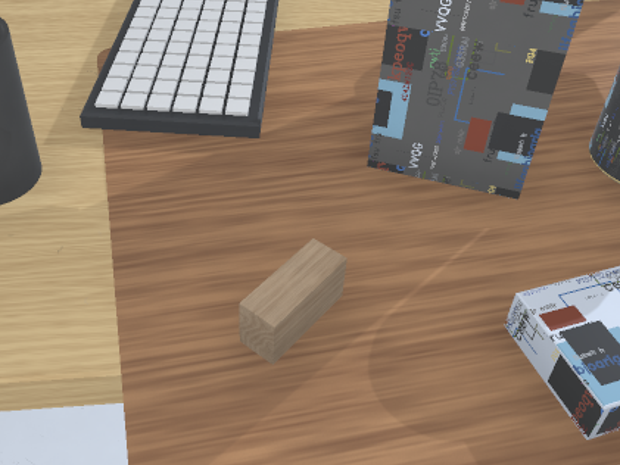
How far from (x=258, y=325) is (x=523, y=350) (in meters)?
0.142

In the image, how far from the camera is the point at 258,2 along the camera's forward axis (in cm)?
63.6

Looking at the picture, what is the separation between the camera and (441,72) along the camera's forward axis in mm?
439

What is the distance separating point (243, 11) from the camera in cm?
62.7

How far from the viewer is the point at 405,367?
389 mm

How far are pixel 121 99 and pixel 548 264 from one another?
1.023 ft

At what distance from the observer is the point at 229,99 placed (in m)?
0.524

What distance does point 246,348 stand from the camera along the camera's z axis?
1.279 ft

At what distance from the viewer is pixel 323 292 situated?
0.393 metres

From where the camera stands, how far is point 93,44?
60.2cm

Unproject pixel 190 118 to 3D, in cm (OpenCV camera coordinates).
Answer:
(-8.5, -8.1, 51.0)

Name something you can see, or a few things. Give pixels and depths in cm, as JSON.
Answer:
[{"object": "block", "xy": [292, 300], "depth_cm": 37.4}]

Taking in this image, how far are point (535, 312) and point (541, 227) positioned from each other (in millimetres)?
103

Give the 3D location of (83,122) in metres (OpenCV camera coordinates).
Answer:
(-0.164, -0.079, 0.512)
